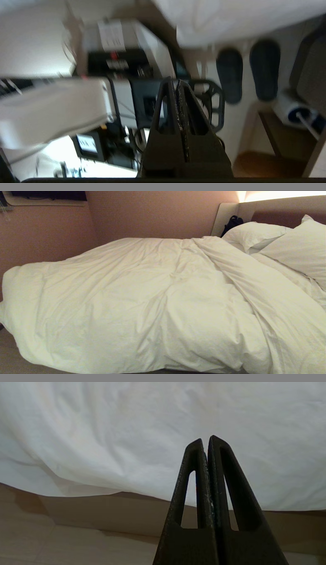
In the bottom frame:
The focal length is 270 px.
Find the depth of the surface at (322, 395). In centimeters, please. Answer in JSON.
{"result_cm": 32}
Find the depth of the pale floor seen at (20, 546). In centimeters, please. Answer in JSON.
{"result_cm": 88}
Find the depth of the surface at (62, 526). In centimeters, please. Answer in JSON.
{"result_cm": 91}
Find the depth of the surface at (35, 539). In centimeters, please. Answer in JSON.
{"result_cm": 89}
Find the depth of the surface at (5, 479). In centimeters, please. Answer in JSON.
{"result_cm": 63}
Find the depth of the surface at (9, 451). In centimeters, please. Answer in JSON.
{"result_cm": 61}
